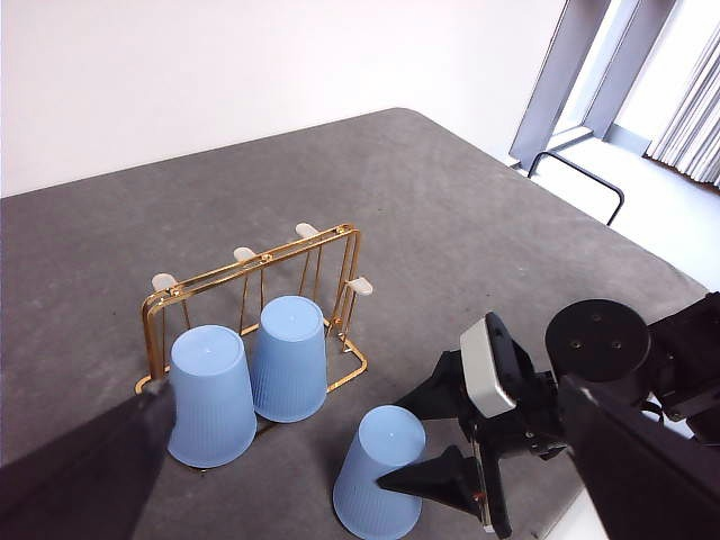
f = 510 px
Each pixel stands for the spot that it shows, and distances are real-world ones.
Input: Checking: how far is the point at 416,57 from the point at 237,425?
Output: 39.3 inches
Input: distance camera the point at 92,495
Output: 3.6 inches
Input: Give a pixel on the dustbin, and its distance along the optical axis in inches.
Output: no dustbin visible
